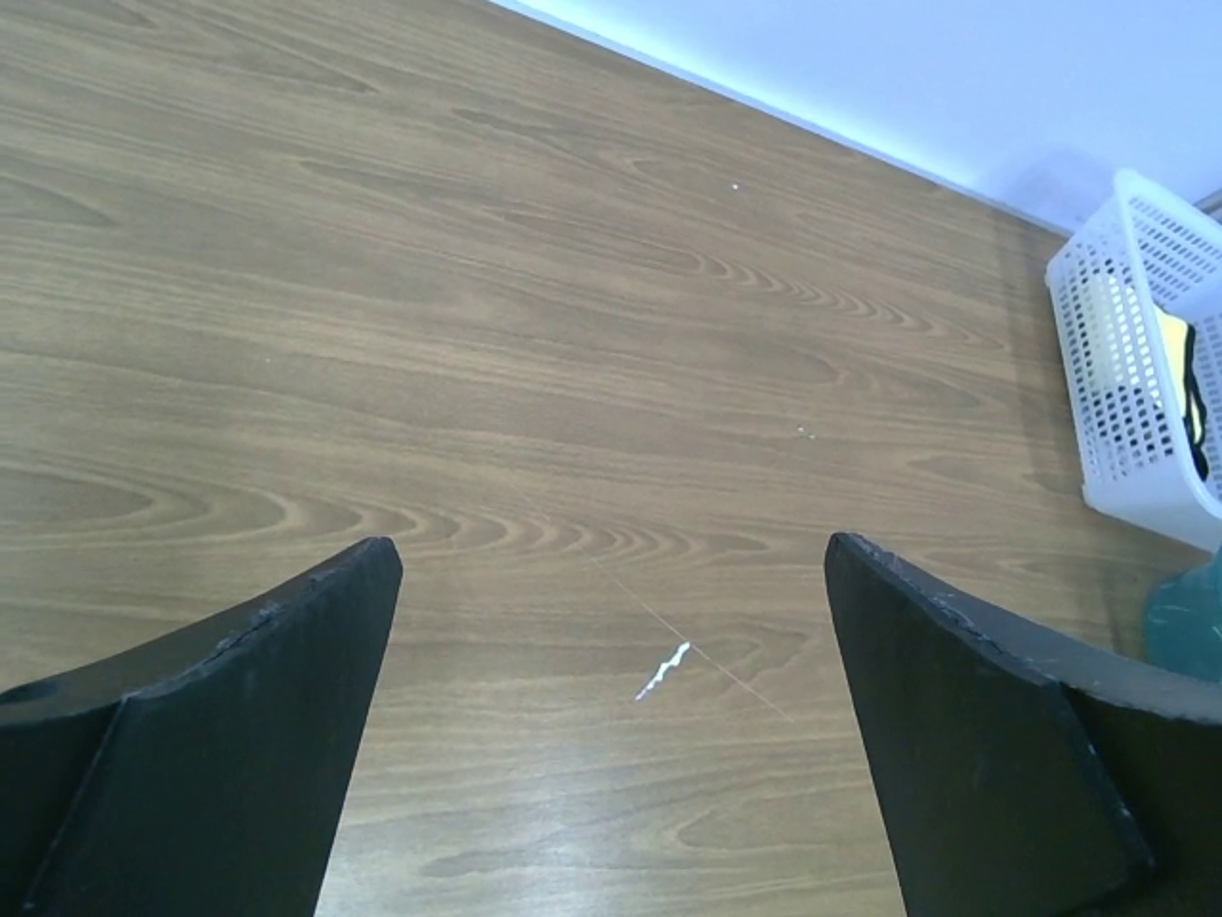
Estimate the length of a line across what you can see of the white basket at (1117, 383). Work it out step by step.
Real span ≈ 32.7 cm
Edge pixels: (1134, 172), (1134, 522)
Span in pixels = 522 - 172 = 350 px
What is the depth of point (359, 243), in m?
0.434
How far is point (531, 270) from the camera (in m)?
0.479
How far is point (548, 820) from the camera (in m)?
0.368
